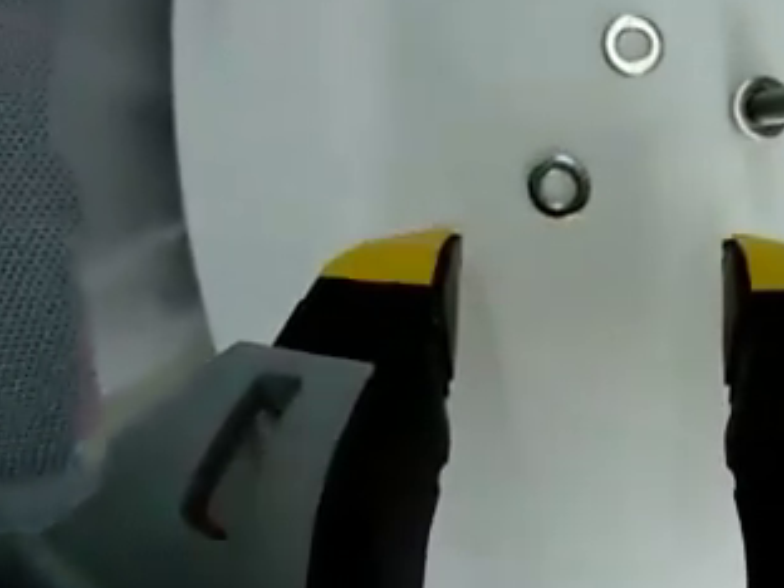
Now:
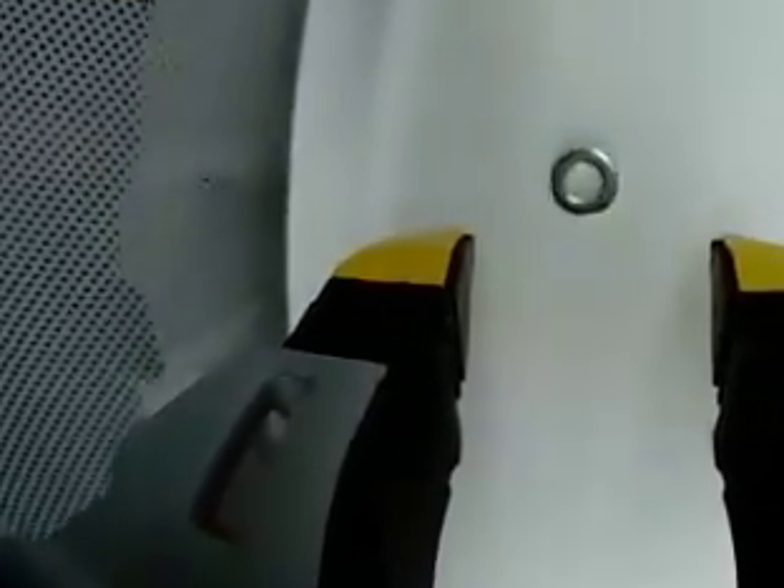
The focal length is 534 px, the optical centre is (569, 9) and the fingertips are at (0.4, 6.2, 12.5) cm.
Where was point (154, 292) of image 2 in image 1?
[78, 171]
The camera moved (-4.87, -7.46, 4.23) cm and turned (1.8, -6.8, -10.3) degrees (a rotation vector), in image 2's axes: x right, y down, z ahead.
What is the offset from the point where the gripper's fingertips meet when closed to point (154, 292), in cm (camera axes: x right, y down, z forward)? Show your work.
In image 1: (78, 171)
Lens distortion: too large to triangulate
Depth ≈ 13.9 cm
Right of the camera ≈ -16.3 cm
Down from the camera ≈ 11.1 cm
From the fingertips = (right, down, depth) - fingertips = (-16.3, 11.1, 13.9) - (0.4, 6.2, 12.5) = (-16.7, 4.9, 1.4) cm
Is that point where the fingertips would close? no
